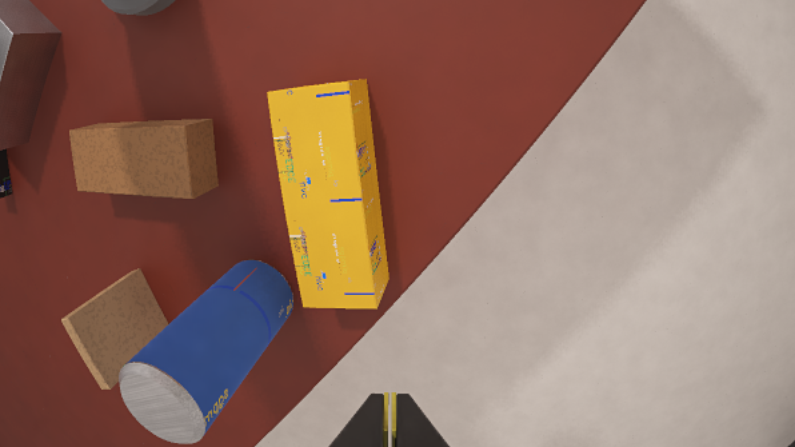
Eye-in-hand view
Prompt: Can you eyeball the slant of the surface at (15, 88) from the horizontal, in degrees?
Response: about 90°

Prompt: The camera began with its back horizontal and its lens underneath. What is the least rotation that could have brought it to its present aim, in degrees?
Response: about 22°

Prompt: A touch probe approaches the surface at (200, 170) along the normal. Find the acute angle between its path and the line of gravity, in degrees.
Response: about 90°

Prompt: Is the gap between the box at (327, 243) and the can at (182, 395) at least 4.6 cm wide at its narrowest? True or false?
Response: false

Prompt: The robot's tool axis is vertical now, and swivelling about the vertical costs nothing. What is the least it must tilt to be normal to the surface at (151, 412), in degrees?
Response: about 0°

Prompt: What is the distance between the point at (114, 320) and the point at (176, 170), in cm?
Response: about 13.6 cm

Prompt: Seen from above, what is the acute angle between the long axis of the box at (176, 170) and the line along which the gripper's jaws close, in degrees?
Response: about 1°

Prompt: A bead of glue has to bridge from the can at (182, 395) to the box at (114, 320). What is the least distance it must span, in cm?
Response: about 8.0 cm

